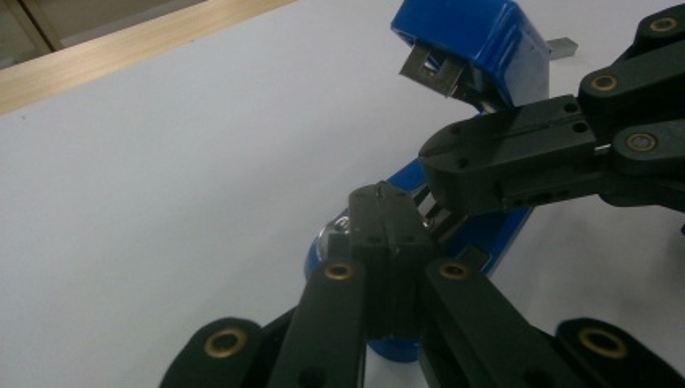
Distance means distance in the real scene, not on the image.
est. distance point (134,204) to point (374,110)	132 millimeters
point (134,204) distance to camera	156 millimeters
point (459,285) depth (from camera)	65 millimeters
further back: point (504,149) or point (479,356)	point (504,149)
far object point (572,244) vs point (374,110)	point (374,110)
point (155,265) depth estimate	137 millimeters
